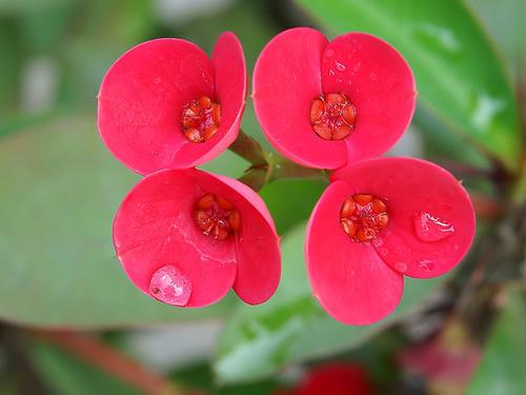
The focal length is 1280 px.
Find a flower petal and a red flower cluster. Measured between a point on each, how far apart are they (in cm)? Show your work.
Flower petal: pixel (417, 214), depth ≈ 10.2 cm
Red flower cluster: pixel (307, 129), depth ≈ 10.3 cm
Difference across the image ≈ 1.1 cm
Depth difference = 10.3 − 10.2 = 0.1 cm
Distance = √(difference across the image² + depth difference²) = √(1.1² + 0.1²) = 1.1 cm
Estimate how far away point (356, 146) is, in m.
0.10
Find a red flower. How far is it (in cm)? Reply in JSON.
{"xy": [385, 234], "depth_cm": 10.5}
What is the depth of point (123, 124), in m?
0.10
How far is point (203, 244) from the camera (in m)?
0.10
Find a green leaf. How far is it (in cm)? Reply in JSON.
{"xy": [296, 322], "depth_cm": 13.4}
